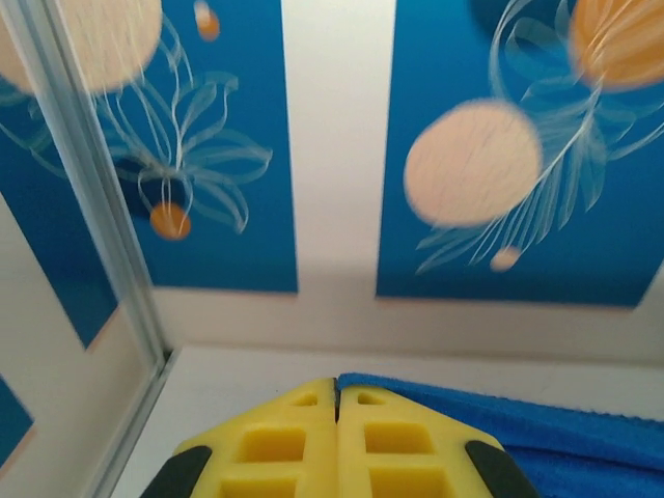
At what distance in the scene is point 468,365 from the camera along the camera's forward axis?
0.705 meters

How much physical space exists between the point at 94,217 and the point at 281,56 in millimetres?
344

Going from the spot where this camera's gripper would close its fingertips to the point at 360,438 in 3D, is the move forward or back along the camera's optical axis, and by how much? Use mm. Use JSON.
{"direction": "back", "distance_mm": 28}

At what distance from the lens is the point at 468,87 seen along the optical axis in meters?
0.473

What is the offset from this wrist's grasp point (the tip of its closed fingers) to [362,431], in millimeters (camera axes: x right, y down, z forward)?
(3, -4, -25)

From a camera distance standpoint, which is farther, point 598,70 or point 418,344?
point 418,344

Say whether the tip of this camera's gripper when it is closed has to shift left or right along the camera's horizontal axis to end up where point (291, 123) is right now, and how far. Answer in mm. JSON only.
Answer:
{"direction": "left", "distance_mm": 54}

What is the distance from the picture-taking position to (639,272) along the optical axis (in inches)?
23.67

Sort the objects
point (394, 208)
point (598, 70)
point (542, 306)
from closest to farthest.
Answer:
point (598, 70) → point (394, 208) → point (542, 306)

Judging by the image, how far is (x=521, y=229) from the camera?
0.574 m

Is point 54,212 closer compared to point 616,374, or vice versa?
point 54,212

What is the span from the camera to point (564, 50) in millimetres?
443

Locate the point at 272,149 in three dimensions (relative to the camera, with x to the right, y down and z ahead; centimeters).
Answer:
(-7.9, -12.8, 53.2)

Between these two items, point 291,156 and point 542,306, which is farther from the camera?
point 542,306

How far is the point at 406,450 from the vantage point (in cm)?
7.2

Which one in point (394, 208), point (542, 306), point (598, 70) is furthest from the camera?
point (542, 306)

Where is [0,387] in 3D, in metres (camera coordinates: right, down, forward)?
(-0.357, 0.149, 0.434)

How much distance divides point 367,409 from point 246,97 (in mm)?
485

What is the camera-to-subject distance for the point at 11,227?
44.3cm

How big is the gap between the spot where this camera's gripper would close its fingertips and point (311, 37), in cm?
45.2

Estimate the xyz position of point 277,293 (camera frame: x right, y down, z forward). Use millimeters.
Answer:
(-90, 73, 670)

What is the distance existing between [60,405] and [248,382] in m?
0.265

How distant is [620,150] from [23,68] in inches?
27.87

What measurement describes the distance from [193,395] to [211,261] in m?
0.221

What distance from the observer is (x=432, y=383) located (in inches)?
26.68

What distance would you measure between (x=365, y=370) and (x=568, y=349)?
0.352 m

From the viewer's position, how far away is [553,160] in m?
0.514
